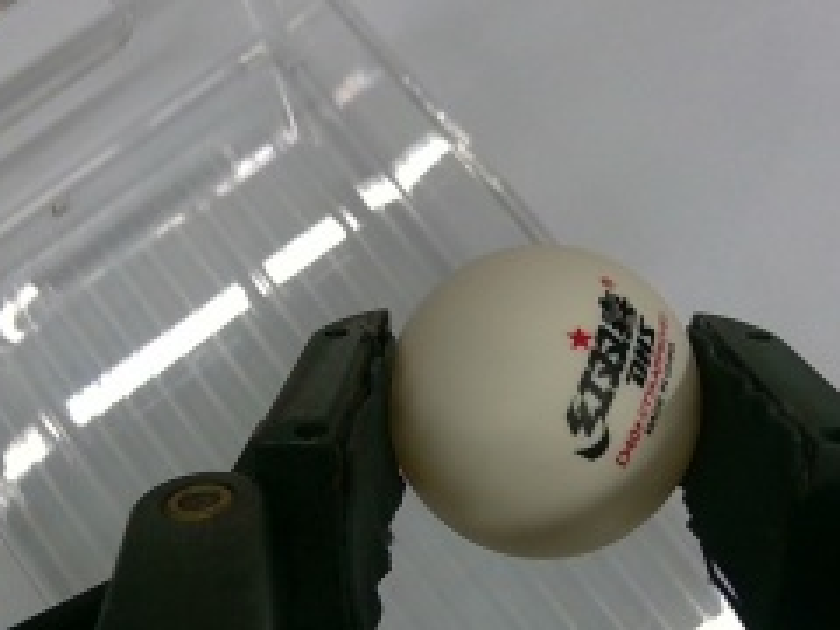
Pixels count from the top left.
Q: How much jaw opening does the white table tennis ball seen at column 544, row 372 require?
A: I'd estimate 3.7 centimetres.
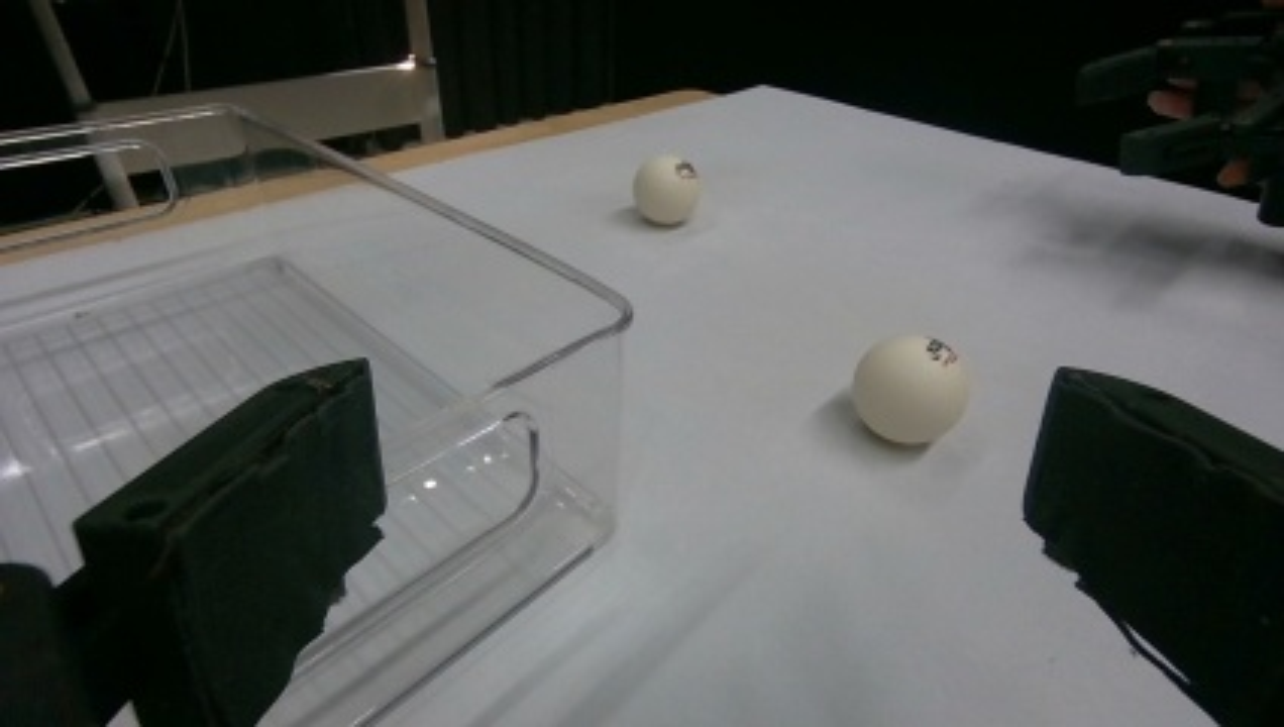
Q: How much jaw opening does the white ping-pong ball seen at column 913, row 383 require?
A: I'd estimate 3.8 centimetres.
